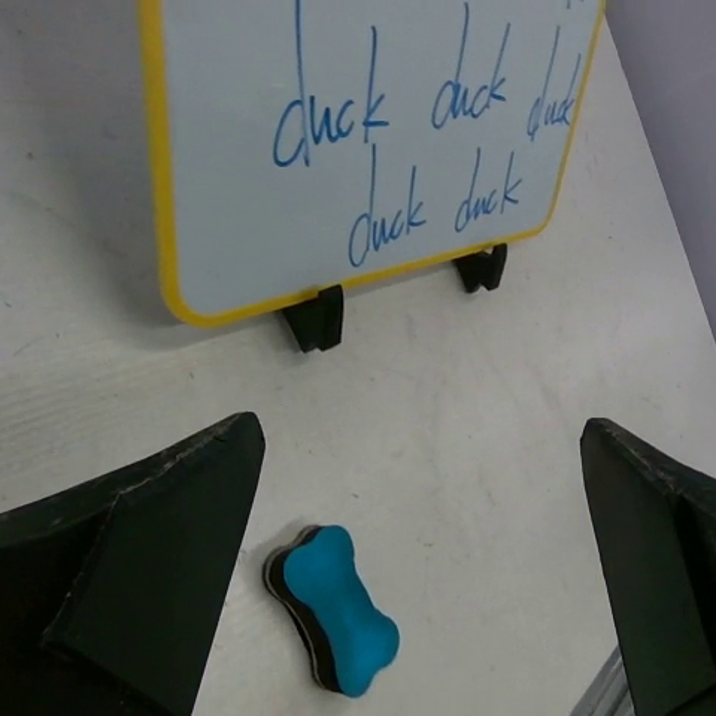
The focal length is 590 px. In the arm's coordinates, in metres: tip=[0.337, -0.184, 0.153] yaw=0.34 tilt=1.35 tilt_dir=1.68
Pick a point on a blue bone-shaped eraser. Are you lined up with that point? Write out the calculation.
Blue bone-shaped eraser: at (352, 640)
Going straight down, the gripper lands at: (186, 488)
Error right in the picture ≈ 0.075 m
Error up in the picture ≈ -0.060 m
Picture right, in the arm's axes = (cos(yaw), sin(yaw)) = (cos(0.34), sin(0.34)) = (0.943, 0.333)
Picture up, in the arm's axes = (-sin(yaw), cos(yaw)) = (-0.333, 0.943)
Move = error right × picture right + error up × picture up = 0.075 × (0.943, 0.333) + (-0.060) × (-0.333, 0.943) = (0.091, -0.032) m
Goal = tip + move = (0.337, -0.184) + (0.091, -0.032) = (0.428, -0.216) m
Length of the move = √(0.091² + (-0.032)²) = 0.096 m
Lined up (within 0.02 m)? 0.096 ≥ 0.02, so no
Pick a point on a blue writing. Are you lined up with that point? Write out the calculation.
Blue writing: at (455, 103)
Going straight down, the gripper lands at: (186, 488)
Error right in the picture ≈ 0.070 m
Error up in the picture ≈ 0.196 m
Picture right, in the arm's axes = (cos(yaw), sin(yaw)) = (cos(0.34), sin(0.34)) = (0.943, 0.333)
Picture up, in the arm's axes = (-sin(yaw), cos(yaw)) = (-0.333, 0.943)
Move = error right × picture right + error up × picture up = 0.070 × (0.943, 0.333) + 0.196 × (-0.333, 0.943) = (0.001, 0.208) m
Goal = tip + move = (0.337, -0.184) + (0.001, 0.208) = (0.338, 0.024) m
Length of the move = √(0.001² + 0.208²) = 0.208 m
Lined up (within 0.02 m)? 0.208 ≥ 0.02, so no
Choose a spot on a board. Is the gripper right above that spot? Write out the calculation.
Board: at (342, 142)
Going straight down, the gripper lands at: (186, 488)
Error right in the picture ≈ 0.013 m
Error up in the picture ≈ 0.143 m
Picture right, in the arm's axes = (cos(yaw), sin(yaw)) = (cos(0.34), sin(0.34)) = (0.943, 0.333)
Picture up, in the arm's axes = (-sin(yaw), cos(yaw)) = (-0.333, 0.943)
Move = error right × picture right + error up × picture up = 0.013 × (0.943, 0.333) + 0.143 × (-0.333, 0.943) = (-0.035, 0.139) m
Goal = tip + move = (0.337, -0.184) + (-0.035, 0.139) = (0.302, -0.045) m
Length of the move = √((-0.035)² + 0.139²) = 0.143 m
Lined up (within 0.02 m)? 0.143 ≥ 0.02, so no
